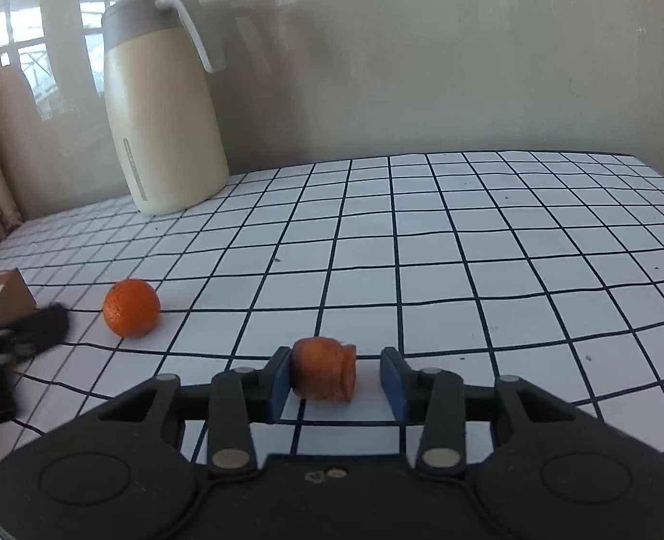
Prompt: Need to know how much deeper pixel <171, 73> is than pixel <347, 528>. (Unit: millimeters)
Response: 279

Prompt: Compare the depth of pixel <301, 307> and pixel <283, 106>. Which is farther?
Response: pixel <283, 106>

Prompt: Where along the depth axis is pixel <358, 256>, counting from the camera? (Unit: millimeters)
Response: 258

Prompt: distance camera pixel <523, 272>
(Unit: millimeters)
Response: 213

